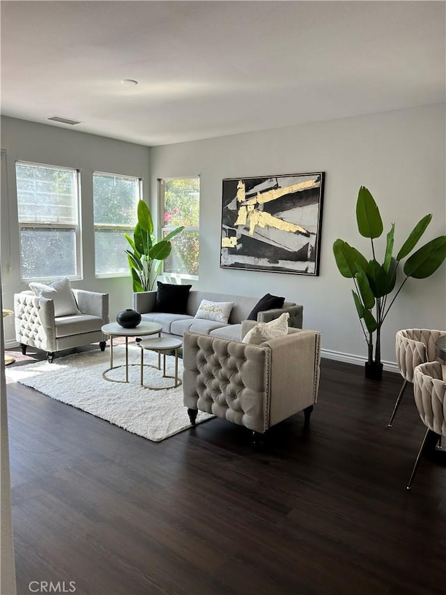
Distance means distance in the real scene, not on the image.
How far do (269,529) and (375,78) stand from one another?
355 cm

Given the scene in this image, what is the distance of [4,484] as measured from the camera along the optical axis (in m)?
1.12

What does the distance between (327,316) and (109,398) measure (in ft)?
9.32

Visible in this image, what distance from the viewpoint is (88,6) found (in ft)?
8.72

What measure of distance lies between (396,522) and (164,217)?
19.3ft

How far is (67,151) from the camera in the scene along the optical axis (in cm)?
615

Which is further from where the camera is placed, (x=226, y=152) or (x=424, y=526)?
(x=226, y=152)

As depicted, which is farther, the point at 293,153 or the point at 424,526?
the point at 293,153

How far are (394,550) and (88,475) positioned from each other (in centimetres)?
176

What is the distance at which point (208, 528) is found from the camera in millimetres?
2314

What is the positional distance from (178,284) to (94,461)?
3829mm

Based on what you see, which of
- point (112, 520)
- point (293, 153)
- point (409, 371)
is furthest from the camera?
point (293, 153)

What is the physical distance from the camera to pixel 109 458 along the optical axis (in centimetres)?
301

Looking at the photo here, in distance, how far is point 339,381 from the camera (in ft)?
15.5

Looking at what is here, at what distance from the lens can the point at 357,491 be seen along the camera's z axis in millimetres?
2684

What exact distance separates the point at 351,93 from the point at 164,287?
10.6ft

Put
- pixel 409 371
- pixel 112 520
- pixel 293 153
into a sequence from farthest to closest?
1. pixel 293 153
2. pixel 409 371
3. pixel 112 520

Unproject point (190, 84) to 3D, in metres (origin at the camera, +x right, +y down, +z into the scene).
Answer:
(-0.29, -1.89, 4.05)

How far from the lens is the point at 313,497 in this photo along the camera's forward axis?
2615 millimetres

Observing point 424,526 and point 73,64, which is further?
point 73,64

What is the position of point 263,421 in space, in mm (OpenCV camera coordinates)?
(279, 848, 3117)

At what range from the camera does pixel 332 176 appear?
17.7 ft

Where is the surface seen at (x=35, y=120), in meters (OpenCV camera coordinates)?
(-2.33, -2.20, 5.65)
